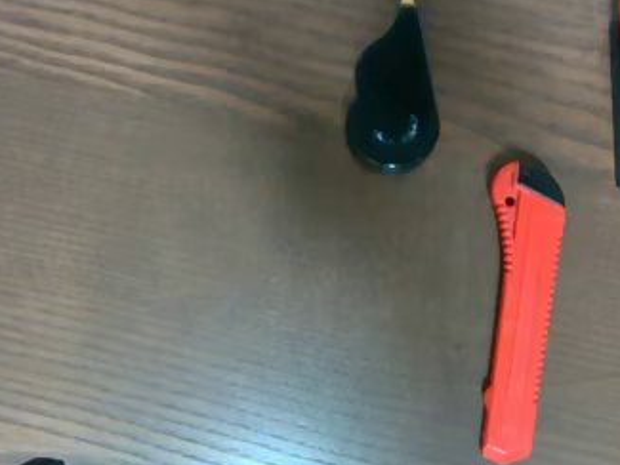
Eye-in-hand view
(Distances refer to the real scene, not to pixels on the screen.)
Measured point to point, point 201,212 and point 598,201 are 206 mm apart.
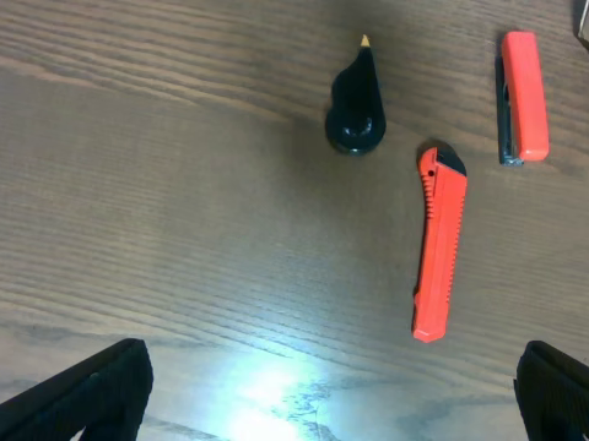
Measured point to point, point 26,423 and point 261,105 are 290 mm apart.
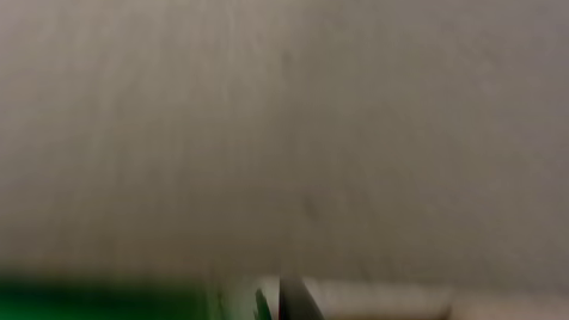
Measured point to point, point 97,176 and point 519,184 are 156 mm apart.
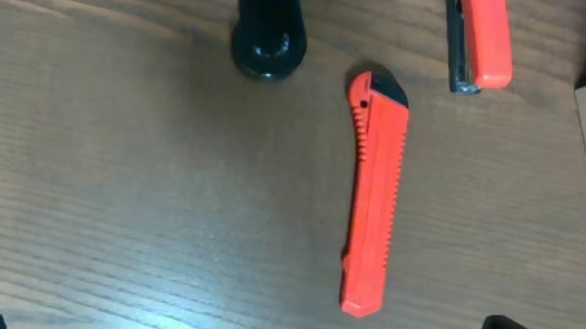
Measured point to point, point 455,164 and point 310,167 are 94 mm apart.
